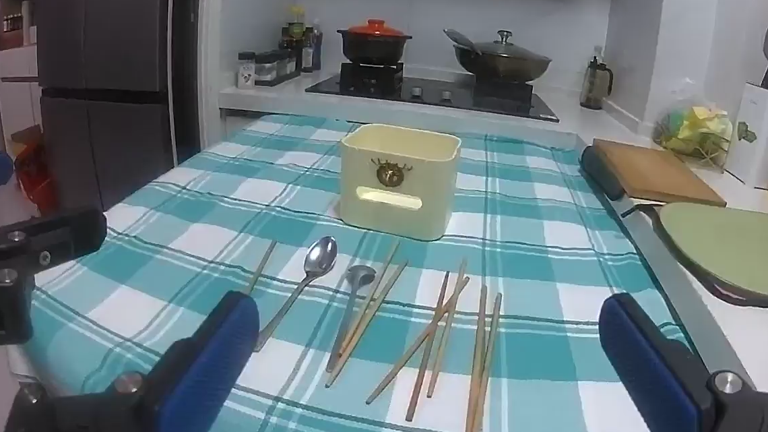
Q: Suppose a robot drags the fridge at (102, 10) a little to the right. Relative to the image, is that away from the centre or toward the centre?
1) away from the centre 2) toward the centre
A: 2
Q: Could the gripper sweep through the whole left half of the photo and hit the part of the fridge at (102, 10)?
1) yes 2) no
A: 1
